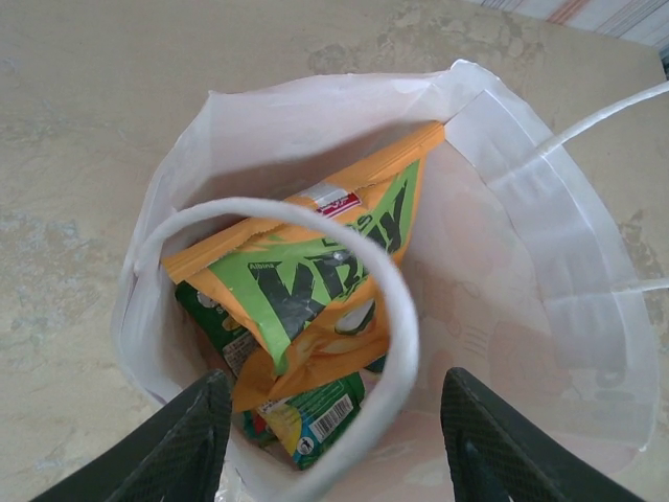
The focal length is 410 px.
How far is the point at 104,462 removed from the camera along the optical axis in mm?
57

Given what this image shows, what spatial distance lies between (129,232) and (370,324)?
23.2cm

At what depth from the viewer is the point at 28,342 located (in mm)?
318

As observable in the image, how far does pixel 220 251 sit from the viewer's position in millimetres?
174

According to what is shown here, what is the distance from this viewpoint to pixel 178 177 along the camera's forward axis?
0.160 meters

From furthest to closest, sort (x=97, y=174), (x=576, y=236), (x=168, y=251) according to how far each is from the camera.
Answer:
(x=97, y=174) > (x=576, y=236) > (x=168, y=251)

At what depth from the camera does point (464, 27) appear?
565 millimetres

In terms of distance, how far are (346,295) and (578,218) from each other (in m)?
0.125

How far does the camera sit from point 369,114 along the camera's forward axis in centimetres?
20.6

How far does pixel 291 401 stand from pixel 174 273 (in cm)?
15.9

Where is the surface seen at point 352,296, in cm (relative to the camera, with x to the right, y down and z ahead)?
(1.3, 2.9, 24.4)

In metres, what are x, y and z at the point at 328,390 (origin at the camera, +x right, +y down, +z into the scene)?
(-0.001, 0.102, 0.293)

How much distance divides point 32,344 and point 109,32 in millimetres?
300

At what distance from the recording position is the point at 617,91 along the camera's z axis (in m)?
0.649

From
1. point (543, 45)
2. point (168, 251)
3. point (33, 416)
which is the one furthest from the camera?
point (543, 45)

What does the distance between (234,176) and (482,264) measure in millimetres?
164

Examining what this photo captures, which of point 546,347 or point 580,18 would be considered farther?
point 580,18

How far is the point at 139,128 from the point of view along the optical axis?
15.17 inches

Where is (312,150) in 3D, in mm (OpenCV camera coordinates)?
(-10, -54, 223)

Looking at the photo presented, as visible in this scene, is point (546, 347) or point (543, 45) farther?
point (543, 45)

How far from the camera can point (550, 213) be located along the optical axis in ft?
0.682

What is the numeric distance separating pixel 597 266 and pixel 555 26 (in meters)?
0.611

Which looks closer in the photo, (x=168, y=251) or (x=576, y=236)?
(x=168, y=251)
